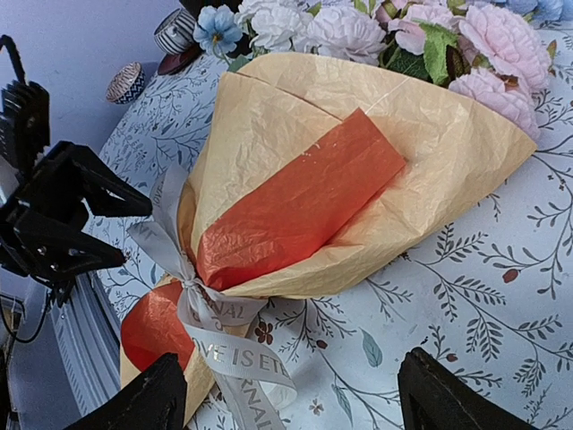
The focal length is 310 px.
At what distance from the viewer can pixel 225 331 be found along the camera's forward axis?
18.9cm

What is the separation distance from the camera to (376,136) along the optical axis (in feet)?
0.434

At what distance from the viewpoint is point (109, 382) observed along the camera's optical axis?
0.943 feet

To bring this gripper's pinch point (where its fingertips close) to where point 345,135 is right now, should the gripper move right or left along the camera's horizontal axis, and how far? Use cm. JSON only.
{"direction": "right", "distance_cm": 2.4}

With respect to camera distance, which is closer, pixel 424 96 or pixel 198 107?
pixel 424 96

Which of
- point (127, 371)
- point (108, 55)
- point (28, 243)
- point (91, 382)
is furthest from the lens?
point (108, 55)

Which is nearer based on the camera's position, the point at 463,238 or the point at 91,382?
the point at 463,238

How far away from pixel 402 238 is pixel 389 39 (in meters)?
0.166

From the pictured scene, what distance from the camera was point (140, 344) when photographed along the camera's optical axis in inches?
7.15

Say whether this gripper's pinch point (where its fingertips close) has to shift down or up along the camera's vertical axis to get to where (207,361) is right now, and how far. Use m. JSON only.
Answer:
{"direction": "down", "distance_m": 0.031}

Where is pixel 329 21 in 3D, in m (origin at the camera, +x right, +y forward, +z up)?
(0.031, 0.196, 0.143)

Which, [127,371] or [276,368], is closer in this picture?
[276,368]

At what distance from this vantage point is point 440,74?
0.593ft

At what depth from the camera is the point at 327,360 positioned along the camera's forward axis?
0.610 feet

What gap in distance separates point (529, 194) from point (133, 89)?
0.729m

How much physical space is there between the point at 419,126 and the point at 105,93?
2.493 ft

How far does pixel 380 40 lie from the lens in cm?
20.5

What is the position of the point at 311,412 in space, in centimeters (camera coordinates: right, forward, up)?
(1.6, 17.5, -13.4)

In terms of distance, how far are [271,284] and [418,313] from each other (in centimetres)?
9.2

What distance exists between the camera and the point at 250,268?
182 millimetres

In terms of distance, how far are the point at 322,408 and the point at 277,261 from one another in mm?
105

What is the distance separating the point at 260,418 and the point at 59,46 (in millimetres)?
803

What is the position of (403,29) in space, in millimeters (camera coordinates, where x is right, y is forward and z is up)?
(88, 191, 139)

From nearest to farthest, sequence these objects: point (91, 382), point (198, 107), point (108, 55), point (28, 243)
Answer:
point (28, 243) < point (91, 382) < point (198, 107) < point (108, 55)

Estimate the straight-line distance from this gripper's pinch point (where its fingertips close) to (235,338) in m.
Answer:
0.073

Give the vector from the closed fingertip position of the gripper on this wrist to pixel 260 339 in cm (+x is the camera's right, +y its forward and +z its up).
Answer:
(-2.3, 12.5, -4.4)

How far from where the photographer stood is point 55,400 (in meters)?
0.340
